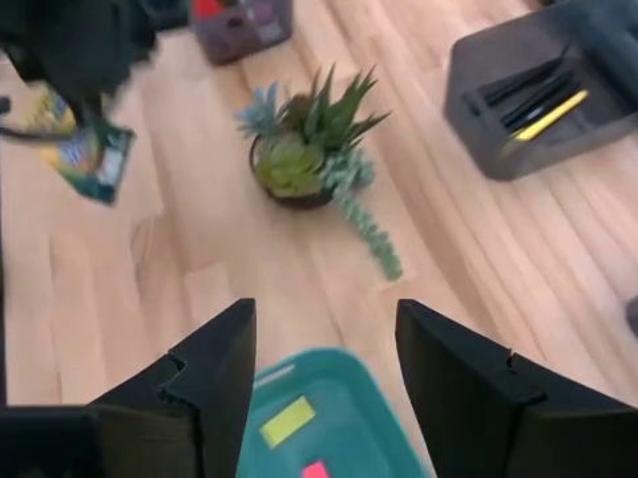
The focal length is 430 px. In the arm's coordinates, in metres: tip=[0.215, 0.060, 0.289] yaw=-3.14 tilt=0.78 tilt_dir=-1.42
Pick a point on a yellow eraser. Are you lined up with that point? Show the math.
Yellow eraser: pixel (298, 412)
Going straight down, the gripper lands at: (349, 398)
Gap right in the image ~ -0.045 m
Gap up in the image ~ -0.012 m
Image right, in the arm's axes = (cos(yaw), sin(yaw)) = (cos(-3.14), sin(-3.14)) = (-1.000, -0.002)
Image up, in the arm's axes = (-sin(yaw), cos(yaw)) = (0.002, -1.000)
Move = gap right * image right + gap up * image up = -0.045 * (-1.000, -0.002) + (-0.012) * (0.002, -1.000) = (0.045, 0.012) m
Target = tip + move = (0.215, 0.060) + (0.045, 0.012) = (0.260, 0.072) m
Distance to move = sqrt(0.045**2 + 0.012**2) = 0.047 m
Lined up (within 0.02 m)? 0.047 >= 0.02, so no
